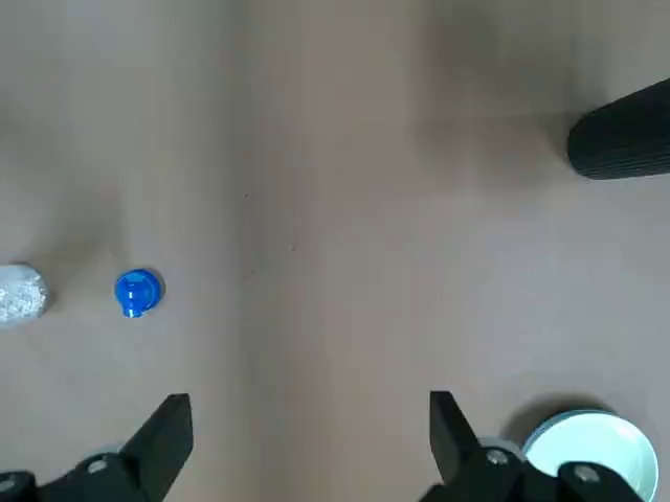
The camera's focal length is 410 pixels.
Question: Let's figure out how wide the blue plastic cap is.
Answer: 5.9 cm

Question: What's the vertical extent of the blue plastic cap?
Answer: 3.2 cm

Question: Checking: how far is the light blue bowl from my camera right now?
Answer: 59.8 cm

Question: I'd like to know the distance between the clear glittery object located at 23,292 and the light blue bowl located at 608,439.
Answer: 87.9 cm

